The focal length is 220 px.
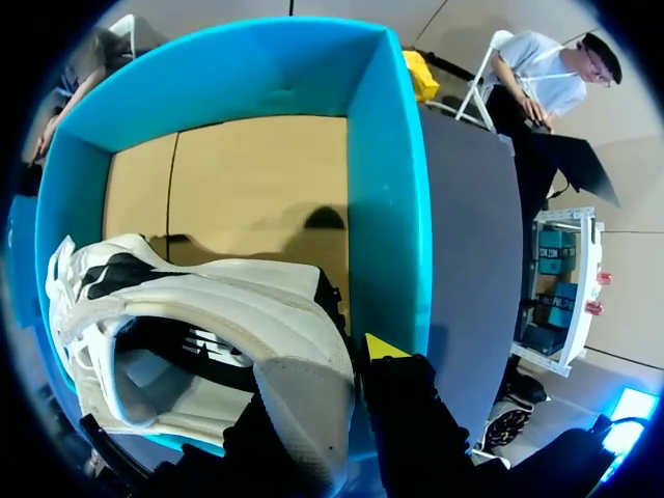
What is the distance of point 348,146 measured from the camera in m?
0.217

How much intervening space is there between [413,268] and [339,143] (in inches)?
7.07

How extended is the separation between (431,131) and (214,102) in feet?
0.894

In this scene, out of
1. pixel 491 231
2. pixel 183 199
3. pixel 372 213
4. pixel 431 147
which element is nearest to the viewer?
pixel 372 213

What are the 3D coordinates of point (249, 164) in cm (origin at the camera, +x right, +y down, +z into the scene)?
(-10.3, -9.6, 20.2)

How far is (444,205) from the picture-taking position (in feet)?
0.851

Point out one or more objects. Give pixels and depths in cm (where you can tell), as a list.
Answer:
- white shoe (209, 301)
- cardboard floor (240, 176): 20.1 cm

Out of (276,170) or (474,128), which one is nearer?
(276,170)

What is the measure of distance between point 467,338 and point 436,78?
1.756 meters

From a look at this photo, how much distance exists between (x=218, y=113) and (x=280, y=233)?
0.158 m

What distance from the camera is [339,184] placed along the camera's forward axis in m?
0.223

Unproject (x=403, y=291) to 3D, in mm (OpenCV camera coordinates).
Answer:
(30, 19, 114)

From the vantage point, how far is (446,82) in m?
1.152

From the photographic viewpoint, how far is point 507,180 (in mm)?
289

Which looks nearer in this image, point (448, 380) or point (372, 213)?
point (372, 213)

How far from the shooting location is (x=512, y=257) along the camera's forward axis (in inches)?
11.56

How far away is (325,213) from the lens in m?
0.222

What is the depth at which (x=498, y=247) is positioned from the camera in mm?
283
